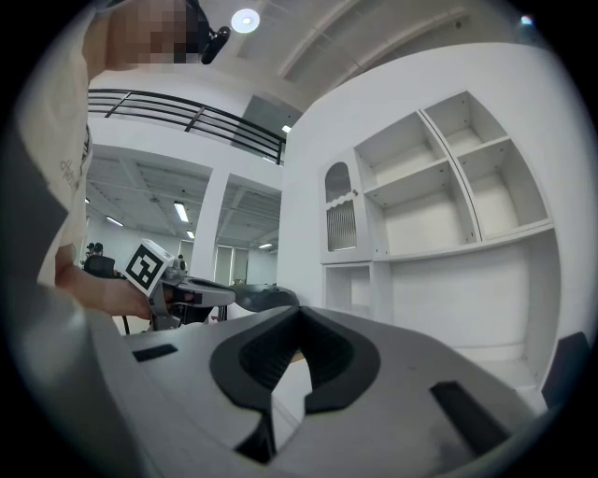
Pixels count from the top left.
**How far does the point at (249, 217) lie from the point of view of this shot?**
3.70 m

**Can you measure the point at (407, 224) to the point at (249, 217)?**
3.63 m

**Depth estimate for the point at (407, 224), please.**
0.65 m

**Estimate, in the real 3D scene, the distance from the point at (390, 245) to the point at (364, 178).**
0.40 m

**How much farther into the scene does the point at (293, 196) lie than the point at (390, 245)?**
1.02 m

**I need to know: is the point at (286, 221) over 1 m from the camera?**
yes

**How far does the camera sit from the point at (177, 230)?**
4.32 m

**Judging from the image, how far is the point at (293, 196) from the point at (286, 221)?**
0.33 m

